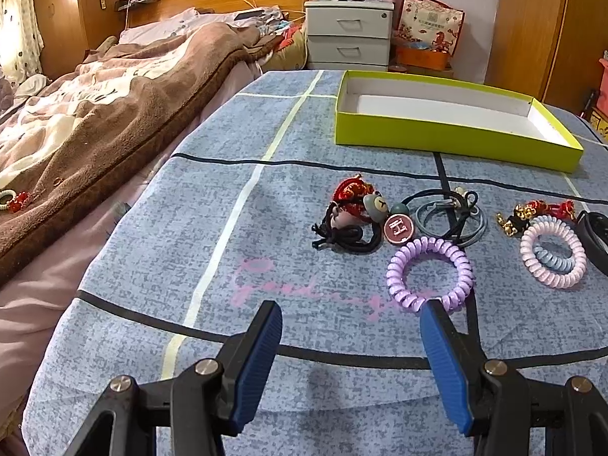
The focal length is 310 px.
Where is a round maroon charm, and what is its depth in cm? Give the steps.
Pixel: (400, 229)
Edge pixels: (383, 230), (414, 230)
Span in pixels = 414 − 383 = 31 px
Physical span ≈ 2.0 cm
Distance = focal length × physical span ÷ span in pixels = 310 × 2.0 ÷ 31 = 20.0 cm
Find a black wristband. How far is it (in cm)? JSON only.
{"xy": [589, 229], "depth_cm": 19.5}
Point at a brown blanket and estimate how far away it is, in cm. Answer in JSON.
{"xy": [93, 129], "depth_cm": 43.5}
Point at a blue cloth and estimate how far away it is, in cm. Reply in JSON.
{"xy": [341, 448], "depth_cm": 10.7}
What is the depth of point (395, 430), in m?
0.113
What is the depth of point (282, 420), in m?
0.115
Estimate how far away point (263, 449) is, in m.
0.105
